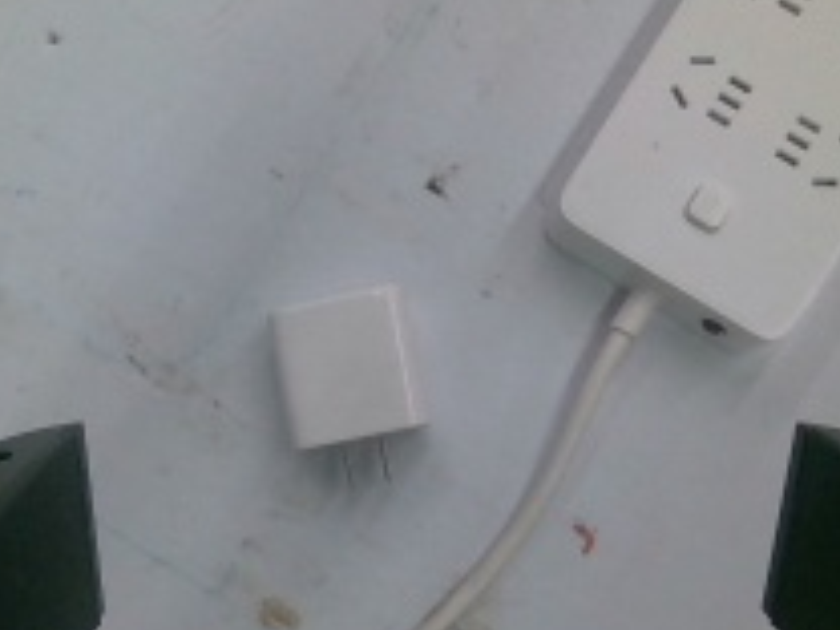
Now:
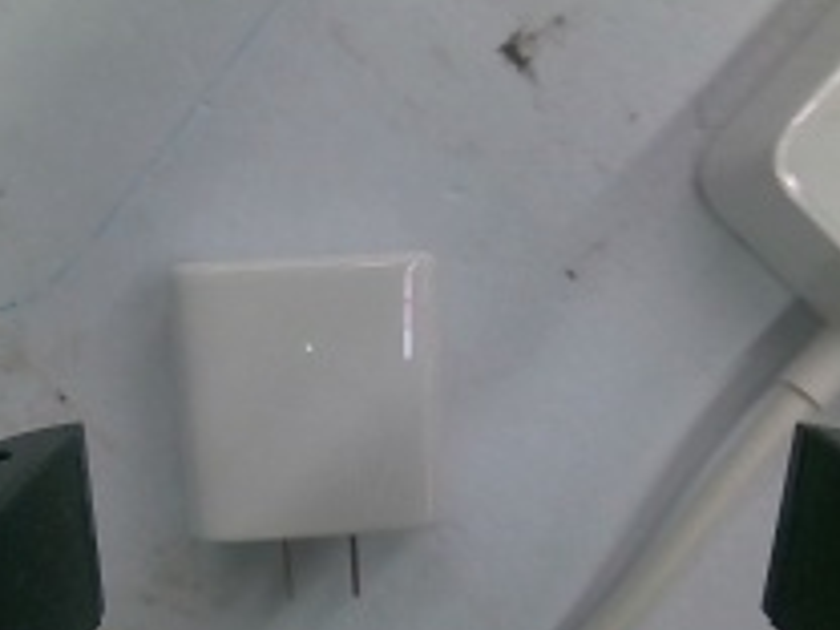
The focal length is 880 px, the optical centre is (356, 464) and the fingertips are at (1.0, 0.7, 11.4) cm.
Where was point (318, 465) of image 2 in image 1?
[353, 401]
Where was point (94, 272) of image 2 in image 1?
[229, 333]
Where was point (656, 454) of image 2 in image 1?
[555, 385]
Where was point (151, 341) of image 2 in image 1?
[263, 364]
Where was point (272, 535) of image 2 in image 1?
[332, 442]
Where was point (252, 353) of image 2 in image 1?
[313, 349]
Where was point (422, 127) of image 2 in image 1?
[391, 231]
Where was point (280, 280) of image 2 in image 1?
[323, 310]
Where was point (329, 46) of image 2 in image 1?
[338, 201]
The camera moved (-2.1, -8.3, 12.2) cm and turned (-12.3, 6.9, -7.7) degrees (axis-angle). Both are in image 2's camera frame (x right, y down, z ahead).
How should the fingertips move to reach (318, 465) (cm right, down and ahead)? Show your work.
Same point in image 1: (353, 401)
Lens distortion: small
Without the rotation = (353, 401) rotated by (12.3, -6.9, 7.7) degrees = (266, 197)
Shift in y = 197 - 465 = -268 px
Pixels from centre = 197 - 464 = -267 px
Depth = (focal length * move down - pixels from centre * move ahead) / shift = (880 * (-8.3) - (-267) * 12.2) / (-268) = (-7304 - (-3257.4)) / (-268) = -4046.6 / (-268) = 15.1 cm
Right of the camera = (x - centre x) * depth / focal length = (318 - 356) * 15.1 / 880 = -0.7 cm
Down from the camera = (y - centre y) * depth / focal length = (465 - 464) * 15.1 / 880 = 0.0 cm
From the fingertips = (right, down, depth) - fingertips = (-0.7, 0.0, 15.1) - (1.0, 0.7, 11.4) = (-1.7, -0.7, 3.7) cm
Between the fingers? no
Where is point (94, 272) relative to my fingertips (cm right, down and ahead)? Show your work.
Same point in image 1: (229, 333)
Lens distortion: small
Without the rotation = (229, 333) rotated by (12.3, -6.9, 7.7) degrees = (141, 99)
Shift in y = 99 - 272 = -173 px
Pixels from centre = 99 - 464 = -365 px
Depth = (focal length * move down - pixels from centre * move ahead) / shift = (880 * (-8.3) - (-365) * 12.2) / (-173) = (-7304 - (-4453)) / (-173) = -2851 / (-173) = 16.5 cm
Right of the camera = (x - centre x) * depth / focal length = (94 - 356) * 16.5 / 880 = -4.9 cm
Down from the camera = (y - centre y) * depth / focal length = (272 - 464) * 16.5 / 880 = -3.6 cm
From the fingertips = (right, down, depth) - fingertips = (-4.9, -3.6, 16.5) - (1.0, 0.7, 11.4) = (-5.9, -4.3, 5.1) cm
Between the fingers? no
